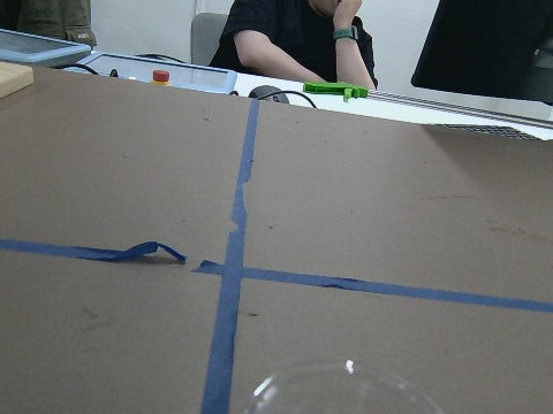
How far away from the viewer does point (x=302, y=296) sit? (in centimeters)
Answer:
27.8 cm
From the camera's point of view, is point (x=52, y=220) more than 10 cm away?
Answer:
yes
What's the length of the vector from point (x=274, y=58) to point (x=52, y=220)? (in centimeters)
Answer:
118.4 cm
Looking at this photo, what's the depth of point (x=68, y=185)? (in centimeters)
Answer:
35.6 cm
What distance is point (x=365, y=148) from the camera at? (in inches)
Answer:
21.0 in
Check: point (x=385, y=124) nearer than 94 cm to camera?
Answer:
yes
